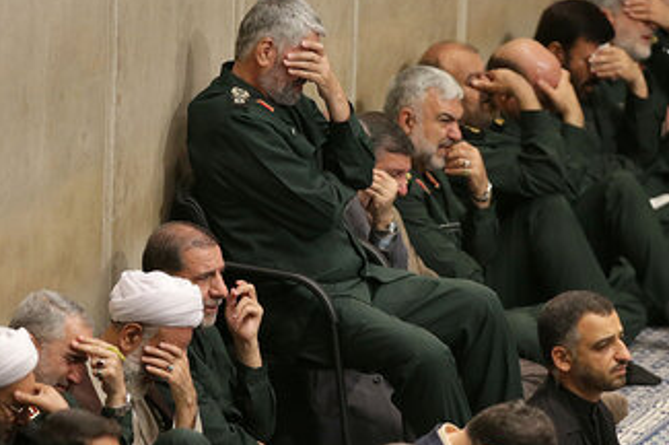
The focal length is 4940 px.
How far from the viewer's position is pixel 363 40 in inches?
710

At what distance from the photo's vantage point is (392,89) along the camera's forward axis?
17.4 meters

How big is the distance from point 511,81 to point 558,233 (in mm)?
769

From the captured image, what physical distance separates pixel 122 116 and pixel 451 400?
52.0 inches

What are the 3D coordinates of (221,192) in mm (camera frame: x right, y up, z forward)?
(-345, 91, 15059)

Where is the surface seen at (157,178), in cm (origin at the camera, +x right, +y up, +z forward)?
(-55, 14, 1541)

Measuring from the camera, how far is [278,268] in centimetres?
1504

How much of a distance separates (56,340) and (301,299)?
6.76 ft

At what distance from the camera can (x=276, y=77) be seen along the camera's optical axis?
15056 mm

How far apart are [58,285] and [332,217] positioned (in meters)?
0.95

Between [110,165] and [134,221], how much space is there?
338 millimetres

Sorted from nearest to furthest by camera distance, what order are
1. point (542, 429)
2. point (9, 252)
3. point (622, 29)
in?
point (542, 429)
point (9, 252)
point (622, 29)

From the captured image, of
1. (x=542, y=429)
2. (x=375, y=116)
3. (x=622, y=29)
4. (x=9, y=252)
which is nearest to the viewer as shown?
(x=542, y=429)

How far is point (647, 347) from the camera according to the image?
1851cm

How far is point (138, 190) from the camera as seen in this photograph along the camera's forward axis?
15248mm

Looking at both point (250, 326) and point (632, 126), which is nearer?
point (250, 326)

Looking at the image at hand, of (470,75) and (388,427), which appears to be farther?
(470,75)

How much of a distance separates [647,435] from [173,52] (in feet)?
7.41

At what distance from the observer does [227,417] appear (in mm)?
13971

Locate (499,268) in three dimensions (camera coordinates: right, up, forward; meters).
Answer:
(0.59, -0.17, 17.76)

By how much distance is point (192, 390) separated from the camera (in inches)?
528

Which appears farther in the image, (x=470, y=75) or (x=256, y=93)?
(x=470, y=75)

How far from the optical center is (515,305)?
58.4 feet
